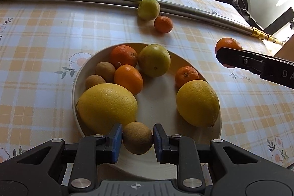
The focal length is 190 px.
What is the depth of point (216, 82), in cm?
32.2
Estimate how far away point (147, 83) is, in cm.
26.9
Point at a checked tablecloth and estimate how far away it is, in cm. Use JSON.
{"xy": [1, 63], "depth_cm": 22.2}
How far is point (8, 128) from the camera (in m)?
0.178
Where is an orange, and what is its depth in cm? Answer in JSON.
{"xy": [227, 44], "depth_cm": 19.6}
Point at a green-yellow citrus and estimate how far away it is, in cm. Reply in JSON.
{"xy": [154, 60], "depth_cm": 25.1}
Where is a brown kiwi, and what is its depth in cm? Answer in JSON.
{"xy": [137, 137], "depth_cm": 12.9}
